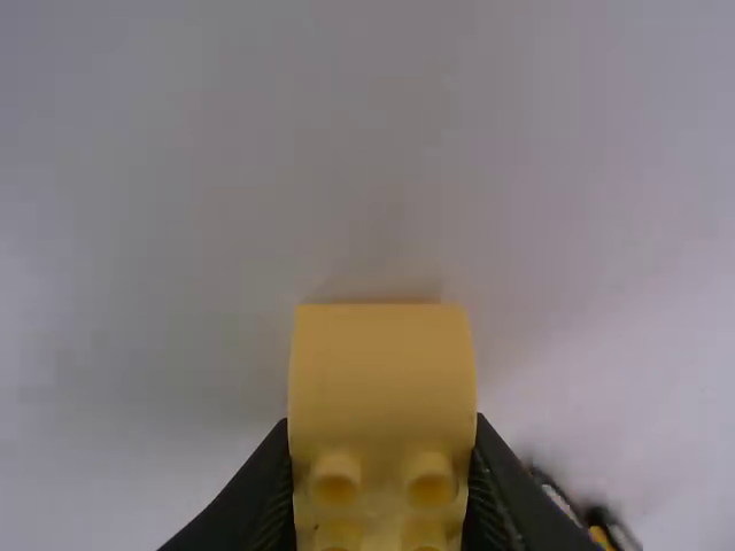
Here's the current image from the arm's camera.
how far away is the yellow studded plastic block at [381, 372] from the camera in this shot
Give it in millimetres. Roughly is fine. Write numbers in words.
seventy-six millimetres
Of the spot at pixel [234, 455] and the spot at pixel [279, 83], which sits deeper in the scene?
the spot at pixel [234, 455]
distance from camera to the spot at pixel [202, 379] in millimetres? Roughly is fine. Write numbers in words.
ninety-two millimetres
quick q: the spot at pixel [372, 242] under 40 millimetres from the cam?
no
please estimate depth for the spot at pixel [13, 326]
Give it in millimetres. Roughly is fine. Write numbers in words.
seventy-seven millimetres
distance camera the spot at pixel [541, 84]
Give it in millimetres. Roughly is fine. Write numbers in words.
seventy-four millimetres
